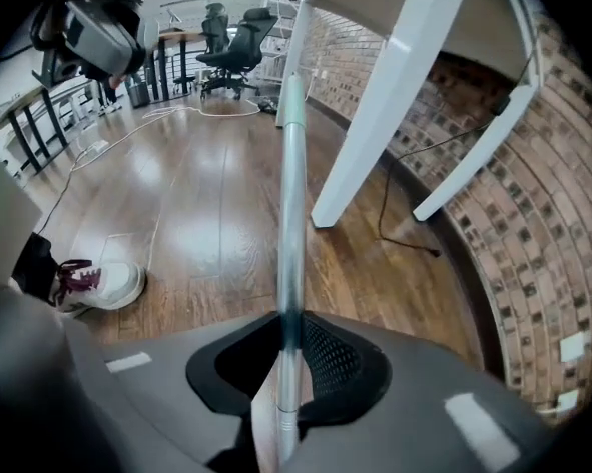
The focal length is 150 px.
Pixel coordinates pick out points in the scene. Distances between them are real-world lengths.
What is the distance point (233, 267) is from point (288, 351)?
0.232 metres

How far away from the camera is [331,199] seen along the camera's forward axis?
0.315 meters

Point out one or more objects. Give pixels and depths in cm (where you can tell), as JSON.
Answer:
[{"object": "white leg", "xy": [369, 136], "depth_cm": 19.8}, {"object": "brick wall", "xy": [529, 236]}]

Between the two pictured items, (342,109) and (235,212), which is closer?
(235,212)

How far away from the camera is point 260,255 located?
0.326 metres

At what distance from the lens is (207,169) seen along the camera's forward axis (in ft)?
1.449

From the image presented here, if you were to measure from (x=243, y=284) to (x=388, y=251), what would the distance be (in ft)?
1.354

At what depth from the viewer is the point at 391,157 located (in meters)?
0.710

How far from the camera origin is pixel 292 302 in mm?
107

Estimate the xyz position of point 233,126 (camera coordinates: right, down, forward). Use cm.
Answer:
(-33.1, -59.9, 67.4)

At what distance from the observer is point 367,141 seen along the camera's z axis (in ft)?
0.674

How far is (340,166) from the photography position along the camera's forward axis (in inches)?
10.70

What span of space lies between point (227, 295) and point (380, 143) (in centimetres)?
38.7

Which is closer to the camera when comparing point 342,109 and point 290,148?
point 290,148

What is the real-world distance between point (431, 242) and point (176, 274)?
850 millimetres

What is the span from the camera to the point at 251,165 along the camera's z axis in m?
0.499

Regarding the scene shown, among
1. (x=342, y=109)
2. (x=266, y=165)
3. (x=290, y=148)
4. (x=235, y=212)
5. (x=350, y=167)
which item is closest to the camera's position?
(x=290, y=148)

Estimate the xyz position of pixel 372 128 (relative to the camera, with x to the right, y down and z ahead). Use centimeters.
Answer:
(11.6, -16.4, 18.7)
